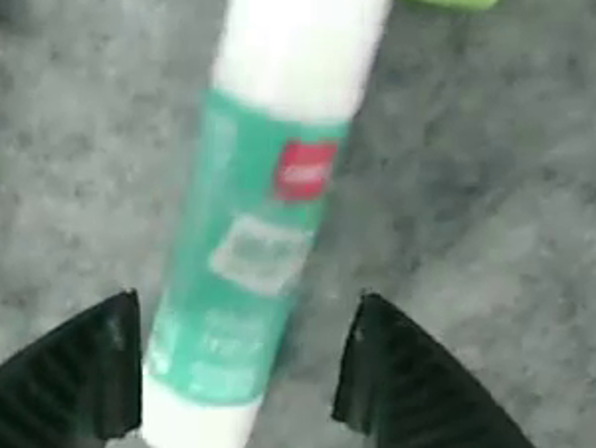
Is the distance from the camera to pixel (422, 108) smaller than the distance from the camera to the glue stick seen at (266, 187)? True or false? false
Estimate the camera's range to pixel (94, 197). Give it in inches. 6.1
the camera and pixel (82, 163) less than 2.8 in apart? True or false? false
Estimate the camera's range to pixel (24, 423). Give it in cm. 10.2
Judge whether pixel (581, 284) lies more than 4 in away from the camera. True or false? true
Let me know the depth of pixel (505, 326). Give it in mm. 169
